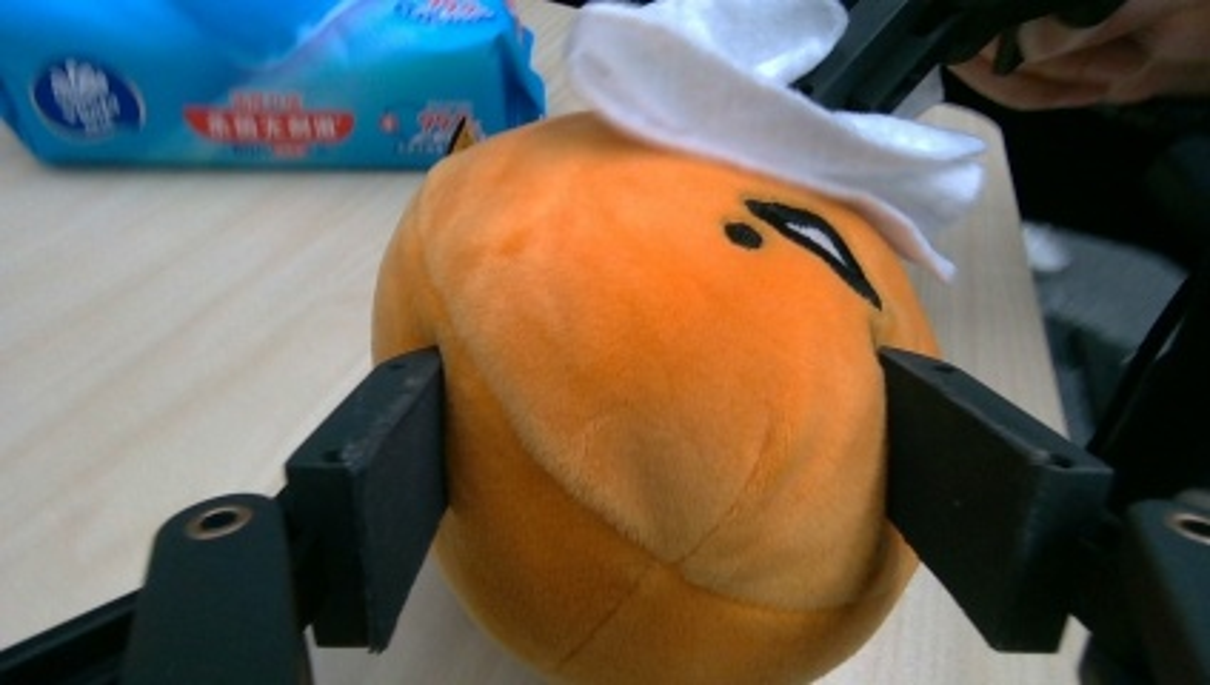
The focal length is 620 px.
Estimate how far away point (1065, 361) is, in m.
1.252
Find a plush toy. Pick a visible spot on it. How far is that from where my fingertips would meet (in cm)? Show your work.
Where the fingertips would meet: at (657, 384), depth: about 11.4 cm
Plush toy: at (649, 283), depth: about 7.5 cm
Forward = object depth - fingertip depth = 7.5 - 11.4 = -3.9 cm
Right of the fingertips: about -0.4 cm
Down from the fingertips: about -1.5 cm
Total distance = sqrt(forward^2 + right^2 + down^2) = sqrt((-3.9)^2 + (-0.4)^2 + (-1.5)^2) = 4.2 cm
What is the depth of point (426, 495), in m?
0.080
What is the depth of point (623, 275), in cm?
7.6
